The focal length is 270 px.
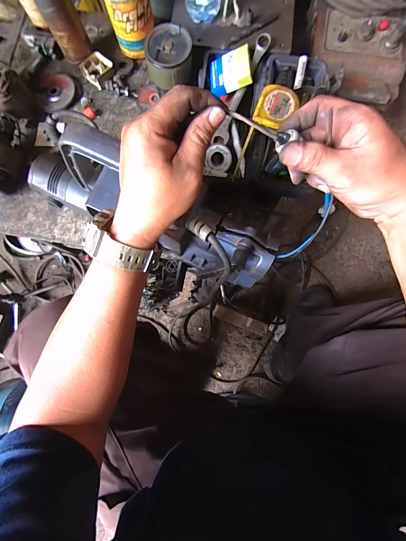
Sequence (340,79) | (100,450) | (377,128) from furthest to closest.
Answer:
(340,79)
(100,450)
(377,128)

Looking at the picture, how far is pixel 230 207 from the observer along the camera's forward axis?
20.74 inches

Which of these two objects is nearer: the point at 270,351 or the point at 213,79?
the point at 213,79

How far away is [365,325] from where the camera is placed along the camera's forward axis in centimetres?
42.6

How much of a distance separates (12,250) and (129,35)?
67.8cm

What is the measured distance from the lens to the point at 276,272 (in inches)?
30.61

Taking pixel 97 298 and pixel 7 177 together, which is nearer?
pixel 97 298

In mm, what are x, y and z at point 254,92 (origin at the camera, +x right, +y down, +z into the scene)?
(97, -336, 505)

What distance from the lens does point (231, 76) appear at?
499 mm

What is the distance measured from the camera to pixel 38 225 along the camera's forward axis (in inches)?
21.63

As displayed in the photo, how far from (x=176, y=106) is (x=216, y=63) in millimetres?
402

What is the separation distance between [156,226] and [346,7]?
71.8cm

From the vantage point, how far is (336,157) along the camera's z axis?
0.757 ft

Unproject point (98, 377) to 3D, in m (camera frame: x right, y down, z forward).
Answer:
(-0.105, 0.107, 0.267)

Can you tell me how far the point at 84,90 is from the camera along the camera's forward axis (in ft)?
1.93

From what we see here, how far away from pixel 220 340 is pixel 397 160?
0.66 meters

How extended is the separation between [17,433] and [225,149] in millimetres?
505

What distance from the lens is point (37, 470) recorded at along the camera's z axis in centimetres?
22.2

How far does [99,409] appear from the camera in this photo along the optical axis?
278 millimetres

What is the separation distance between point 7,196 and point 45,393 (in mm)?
470

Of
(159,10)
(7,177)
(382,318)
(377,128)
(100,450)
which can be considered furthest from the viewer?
(159,10)

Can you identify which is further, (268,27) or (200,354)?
(200,354)

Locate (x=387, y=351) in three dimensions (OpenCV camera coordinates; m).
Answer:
(0.239, 0.105, 0.345)
